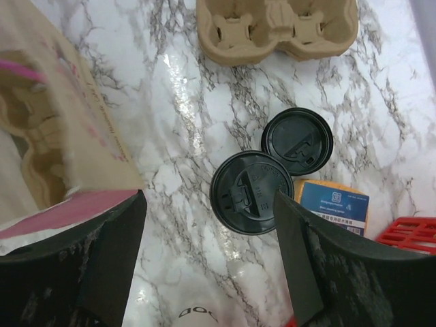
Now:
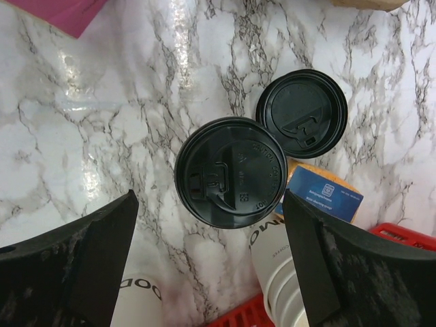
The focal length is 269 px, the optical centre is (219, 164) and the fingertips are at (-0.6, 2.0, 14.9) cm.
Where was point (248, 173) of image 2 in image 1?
[263, 188]
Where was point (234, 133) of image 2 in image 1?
[246, 161]
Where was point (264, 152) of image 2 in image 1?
[271, 171]
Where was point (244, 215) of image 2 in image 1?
[268, 220]
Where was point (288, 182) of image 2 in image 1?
[301, 196]
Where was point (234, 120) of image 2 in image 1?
[244, 153]
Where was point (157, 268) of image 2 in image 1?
[209, 295]
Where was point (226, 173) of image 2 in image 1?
[247, 191]
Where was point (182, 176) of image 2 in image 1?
[216, 199]
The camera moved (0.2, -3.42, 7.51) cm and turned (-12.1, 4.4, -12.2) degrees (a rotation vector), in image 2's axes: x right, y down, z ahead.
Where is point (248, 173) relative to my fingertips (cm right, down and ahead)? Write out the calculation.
Match in image 1: (263, 188)
Lens distortion: small
Corrected for the turn = (263, 188) rotated by (12.1, -4.4, 12.2) degrees = (242, 138)
Shift in y = 138 - 173 = -35 px
Pixels from centre = 138 - 164 = -26 px
Depth = (focal length * move down - pixels from centre * move ahead) / shift = (269 * (-3.42) - (-26) * 7.51) / (-35) = (-919.98 - (-195.26)) / (-35) = -724.72 / (-35) = 20.7 cm
Right of the camera = (x - centre x) * depth / focal length = (248 - 219) * 20.7 / 269 = 2.2 cm
Down from the camera = (y - centre y) * depth / focal length = (173 - 164) * 20.7 / 269 = 0.7 cm
From the fingertips = (right, down, depth) - fingertips = (2.2, 0.7, 20.7) - (-0.6, 2.0, 14.9) = (2.8, -1.3, 5.8) cm
Would the fingertips close on that exact spot? no
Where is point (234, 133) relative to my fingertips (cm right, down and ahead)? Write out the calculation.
Match in image 1: (246, 161)
Lens distortion: small
Corrected for the turn = (246, 161) rotated by (12.1, -4.4, 12.2) degrees = (232, 108)
Shift in y = 108 - 133 = -25 px
Pixels from centre = 108 - 164 = -56 px
Depth = (focal length * move down - pixels from centre * move ahead) / shift = (269 * (-3.42) - (-56) * 7.51) / (-25) = (-919.98 - (-420.56)) / (-25) = -499.42 / (-25) = 20.0 cm
Right of the camera = (x - centre x) * depth / focal length = (234 - 219) * 20.0 / 269 = 1.1 cm
Down from the camera = (y - centre y) * depth / focal length = (133 - 164) * 20.0 / 269 = -2.3 cm
From the fingertips = (right, down, depth) - fingertips = (1.1, -2.3, 20.0) - (-0.6, 2.0, 14.9) = (1.7, -4.3, 5.1) cm
Would the fingertips close on that exact spot? no
